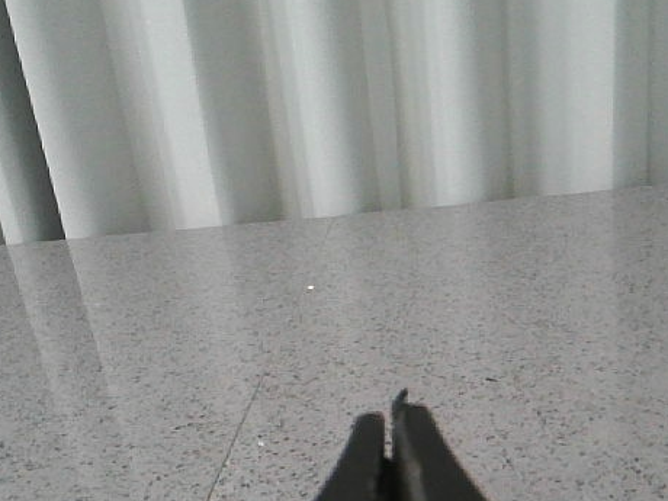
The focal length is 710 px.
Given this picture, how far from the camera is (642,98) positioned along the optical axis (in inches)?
26.07

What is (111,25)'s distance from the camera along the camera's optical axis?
28.22 inches

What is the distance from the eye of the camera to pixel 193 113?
69.8 centimetres

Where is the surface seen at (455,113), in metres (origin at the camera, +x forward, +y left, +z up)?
(0.668, -0.114, 0.128)

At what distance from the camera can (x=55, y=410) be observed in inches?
15.43

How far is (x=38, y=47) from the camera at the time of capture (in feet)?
2.304

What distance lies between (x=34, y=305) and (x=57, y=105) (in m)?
0.242

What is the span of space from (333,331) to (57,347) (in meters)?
0.182

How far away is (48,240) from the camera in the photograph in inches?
30.96

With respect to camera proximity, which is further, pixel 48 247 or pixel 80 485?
pixel 48 247

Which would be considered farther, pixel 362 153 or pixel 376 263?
pixel 362 153

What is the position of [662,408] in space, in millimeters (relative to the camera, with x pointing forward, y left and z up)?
(313, -148, -71)

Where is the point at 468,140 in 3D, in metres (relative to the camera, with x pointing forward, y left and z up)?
(0.677, -0.128, 0.105)

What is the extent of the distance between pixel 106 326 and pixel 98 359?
0.186ft

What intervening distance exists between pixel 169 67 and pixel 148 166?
0.363 feet

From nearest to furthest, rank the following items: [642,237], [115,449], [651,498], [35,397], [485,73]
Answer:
[651,498], [115,449], [35,397], [642,237], [485,73]

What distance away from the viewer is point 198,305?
51.8 cm

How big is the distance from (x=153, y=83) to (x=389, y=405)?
0.477m

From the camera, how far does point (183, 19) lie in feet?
2.198

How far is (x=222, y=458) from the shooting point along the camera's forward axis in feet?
1.064

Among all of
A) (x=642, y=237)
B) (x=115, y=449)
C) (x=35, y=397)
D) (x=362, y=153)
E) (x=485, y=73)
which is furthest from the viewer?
(x=362, y=153)

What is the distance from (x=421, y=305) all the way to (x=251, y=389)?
0.443ft

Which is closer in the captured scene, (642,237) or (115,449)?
(115,449)
